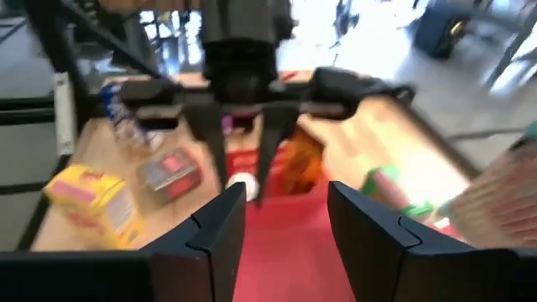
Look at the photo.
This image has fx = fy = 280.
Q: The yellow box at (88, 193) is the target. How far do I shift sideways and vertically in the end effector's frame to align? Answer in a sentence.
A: Move the gripper 0.197 m to the left and 0.087 m down.
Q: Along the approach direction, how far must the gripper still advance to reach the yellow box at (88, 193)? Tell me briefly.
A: Approximately 0.152 m.
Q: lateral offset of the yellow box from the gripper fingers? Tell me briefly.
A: Maybe 0.197 m to the left.
